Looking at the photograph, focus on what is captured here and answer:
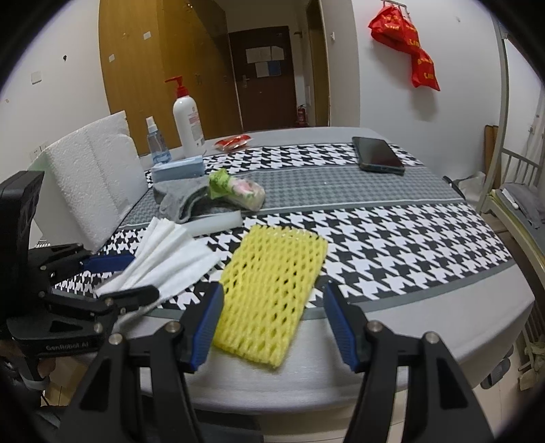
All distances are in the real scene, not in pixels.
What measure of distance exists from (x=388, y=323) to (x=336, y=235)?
97 millimetres

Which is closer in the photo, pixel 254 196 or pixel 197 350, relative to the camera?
pixel 197 350

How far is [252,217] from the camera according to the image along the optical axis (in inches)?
9.00

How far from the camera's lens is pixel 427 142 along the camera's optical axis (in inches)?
45.16

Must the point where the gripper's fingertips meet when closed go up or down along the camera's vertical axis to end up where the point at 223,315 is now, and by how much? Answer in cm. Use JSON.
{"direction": "down", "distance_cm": 2.0}

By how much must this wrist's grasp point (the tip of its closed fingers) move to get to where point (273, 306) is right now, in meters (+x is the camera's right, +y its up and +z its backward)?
(-0.001, -0.012, -0.002)

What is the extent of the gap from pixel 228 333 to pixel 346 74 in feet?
5.52

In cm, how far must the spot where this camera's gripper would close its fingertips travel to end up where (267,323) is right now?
2.3

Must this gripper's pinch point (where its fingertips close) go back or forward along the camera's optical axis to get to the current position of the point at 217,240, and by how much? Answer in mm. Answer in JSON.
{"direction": "forward", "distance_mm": 77}

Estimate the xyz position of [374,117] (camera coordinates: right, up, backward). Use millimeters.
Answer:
(668, 754, -1102)

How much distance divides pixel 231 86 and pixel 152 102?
2290 millimetres

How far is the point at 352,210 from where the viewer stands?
0.22m

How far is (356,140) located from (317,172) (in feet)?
0.53

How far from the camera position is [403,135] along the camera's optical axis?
1.15m

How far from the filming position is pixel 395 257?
0.532 ft

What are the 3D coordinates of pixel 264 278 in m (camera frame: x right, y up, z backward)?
(-0.006, -0.034, -0.149)

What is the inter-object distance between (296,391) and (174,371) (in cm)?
7.9

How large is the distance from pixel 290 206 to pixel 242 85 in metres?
3.90

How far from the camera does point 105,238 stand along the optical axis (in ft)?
0.74

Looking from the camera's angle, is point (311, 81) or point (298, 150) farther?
point (311, 81)

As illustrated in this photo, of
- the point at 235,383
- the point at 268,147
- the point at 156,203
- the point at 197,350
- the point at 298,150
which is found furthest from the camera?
the point at 268,147

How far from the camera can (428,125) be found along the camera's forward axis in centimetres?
105.9

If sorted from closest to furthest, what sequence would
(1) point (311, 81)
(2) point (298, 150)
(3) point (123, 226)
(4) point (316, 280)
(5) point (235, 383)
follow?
(5) point (235, 383) → (4) point (316, 280) → (3) point (123, 226) → (2) point (298, 150) → (1) point (311, 81)

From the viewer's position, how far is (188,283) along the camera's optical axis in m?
0.17

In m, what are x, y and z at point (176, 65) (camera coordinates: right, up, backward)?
(-0.760, 1.312, -1.114)

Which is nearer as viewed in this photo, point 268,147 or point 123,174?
point 123,174

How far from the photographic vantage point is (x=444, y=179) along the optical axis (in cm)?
123.7
